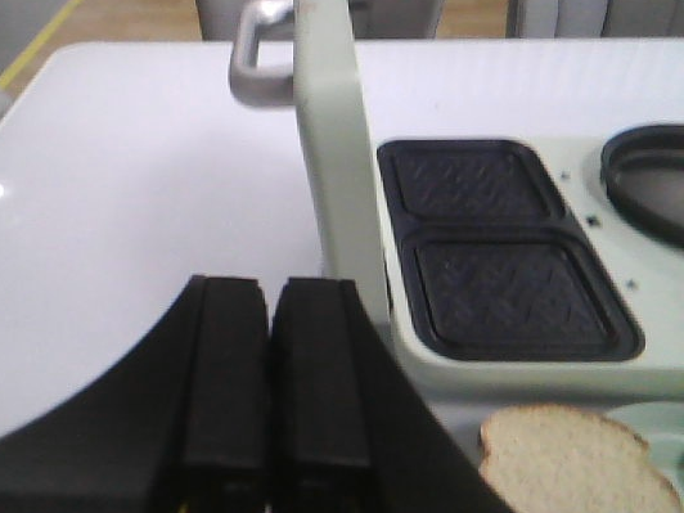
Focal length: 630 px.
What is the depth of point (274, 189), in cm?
61.7
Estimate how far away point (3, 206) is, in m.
0.60
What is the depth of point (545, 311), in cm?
41.1
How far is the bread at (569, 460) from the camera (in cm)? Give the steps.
Physical size: about 9.2 cm
Edge pixels: (484, 460), (648, 460)
Size in pixels = 648 - 484 = 164 px
Distance = focal length * physical size / size in pixels = 630 * 9.2 / 164 = 35.3 cm
